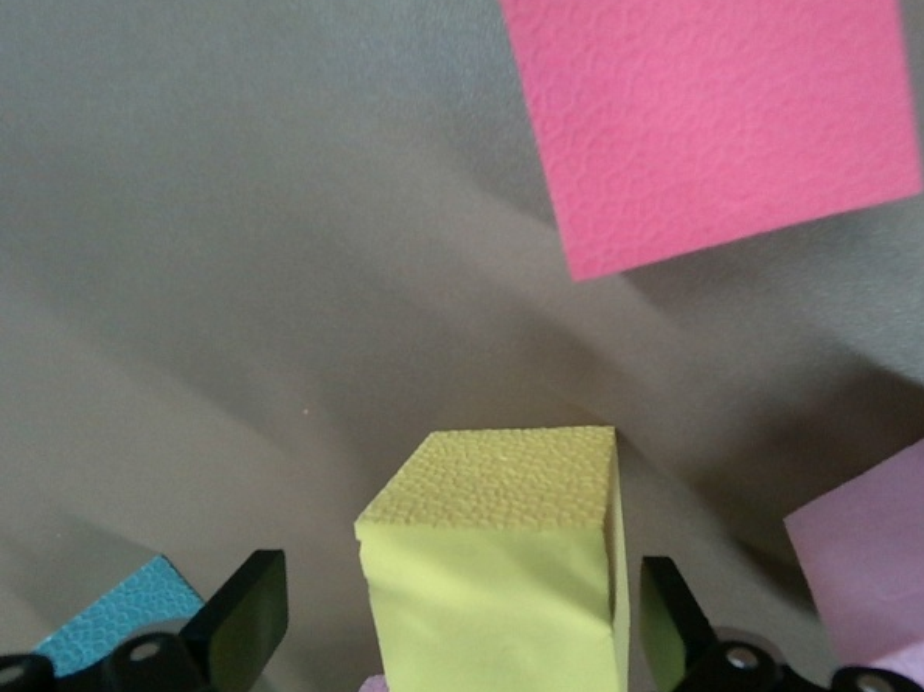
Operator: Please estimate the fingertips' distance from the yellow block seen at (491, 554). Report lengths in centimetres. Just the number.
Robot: 3.4
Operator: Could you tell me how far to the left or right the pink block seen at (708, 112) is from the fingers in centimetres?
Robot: 4.6 right
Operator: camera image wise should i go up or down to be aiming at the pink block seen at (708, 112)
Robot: up
